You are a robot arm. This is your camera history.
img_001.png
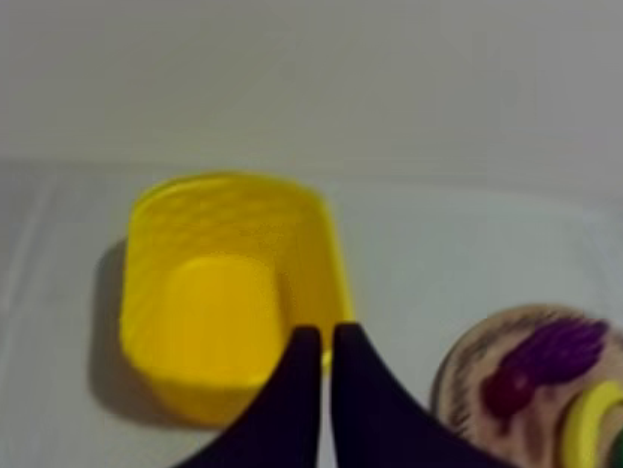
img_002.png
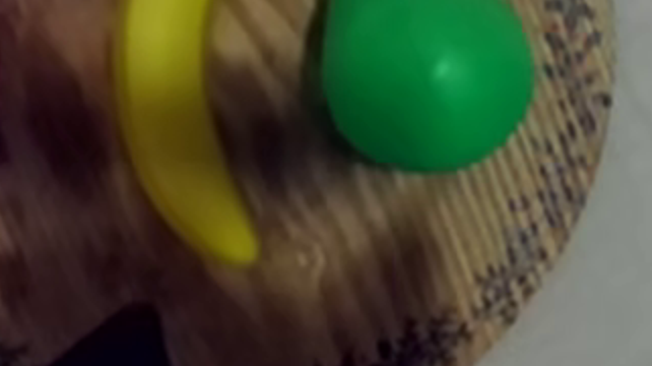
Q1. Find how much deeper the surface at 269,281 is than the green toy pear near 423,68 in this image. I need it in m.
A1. Depth difference is 0.057 m.

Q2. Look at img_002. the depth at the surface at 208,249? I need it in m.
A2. Estimated at 0.271 m.

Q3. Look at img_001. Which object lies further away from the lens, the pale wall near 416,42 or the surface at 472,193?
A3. That would be the surface at 472,193.

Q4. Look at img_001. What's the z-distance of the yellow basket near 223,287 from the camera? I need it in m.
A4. It's roughly 0.618 m from the lens.

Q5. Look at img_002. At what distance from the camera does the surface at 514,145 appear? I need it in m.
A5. Approximately 0.291 m.

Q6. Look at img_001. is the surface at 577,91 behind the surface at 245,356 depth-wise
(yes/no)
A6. yes

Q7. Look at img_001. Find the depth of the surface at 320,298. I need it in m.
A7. Its depth is about 0.537 m.

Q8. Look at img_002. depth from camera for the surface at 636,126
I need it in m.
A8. Its depth is about 0.305 m.

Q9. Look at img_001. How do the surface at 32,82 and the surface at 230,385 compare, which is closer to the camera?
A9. The surface at 230,385 sits closer.

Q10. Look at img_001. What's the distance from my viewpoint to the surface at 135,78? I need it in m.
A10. Close to 0.647 m.

